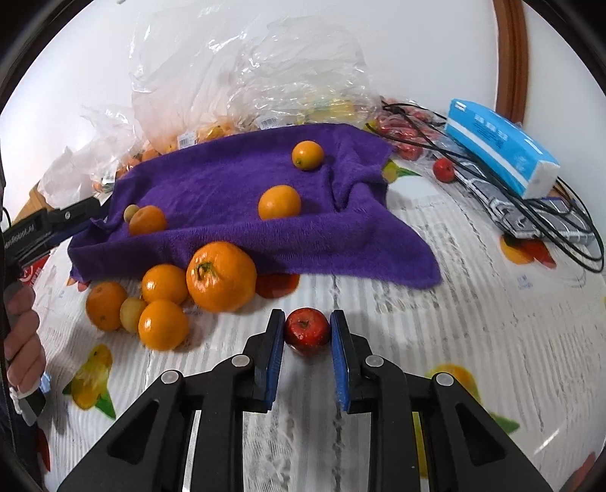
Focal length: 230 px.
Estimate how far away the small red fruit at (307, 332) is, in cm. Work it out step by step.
Real span ≈ 2.3 cm
Opposite edges: (307, 307), (307, 355)
Span in pixels = 355 − 307 = 48 px
Distance from the camera = focal length × real span ÷ span in pixels = 230 × 2.3 ÷ 48 = 11.0 cm
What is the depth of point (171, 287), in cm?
13.4
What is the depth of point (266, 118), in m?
0.29
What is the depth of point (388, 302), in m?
0.13
